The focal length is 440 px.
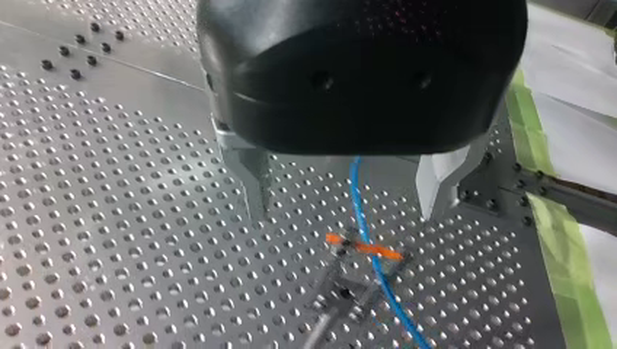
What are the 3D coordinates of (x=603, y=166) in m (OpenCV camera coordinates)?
(0.389, -0.029, 0.596)

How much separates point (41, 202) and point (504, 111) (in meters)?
0.571

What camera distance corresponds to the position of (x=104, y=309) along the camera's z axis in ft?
0.999

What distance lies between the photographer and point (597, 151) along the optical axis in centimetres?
61.9

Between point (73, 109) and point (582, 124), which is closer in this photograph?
point (73, 109)

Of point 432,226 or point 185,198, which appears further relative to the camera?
point 432,226

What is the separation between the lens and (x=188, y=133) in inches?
17.31

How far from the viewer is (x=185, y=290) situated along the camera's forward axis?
1.076ft

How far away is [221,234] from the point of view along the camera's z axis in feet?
1.209

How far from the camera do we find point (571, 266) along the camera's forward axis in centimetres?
44.7

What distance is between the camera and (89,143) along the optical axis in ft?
1.312

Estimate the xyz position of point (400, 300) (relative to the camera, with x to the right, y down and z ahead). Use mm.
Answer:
(73, 94, 370)

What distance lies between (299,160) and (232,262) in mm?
142

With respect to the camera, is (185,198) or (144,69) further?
(144,69)

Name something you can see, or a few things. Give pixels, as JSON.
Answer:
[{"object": "orange-tabbed clip", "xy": [364, 247]}, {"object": "blue cable", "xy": [358, 204]}]

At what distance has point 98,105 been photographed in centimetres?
43.4

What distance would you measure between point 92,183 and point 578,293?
1.493 ft

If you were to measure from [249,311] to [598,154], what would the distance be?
0.542 metres
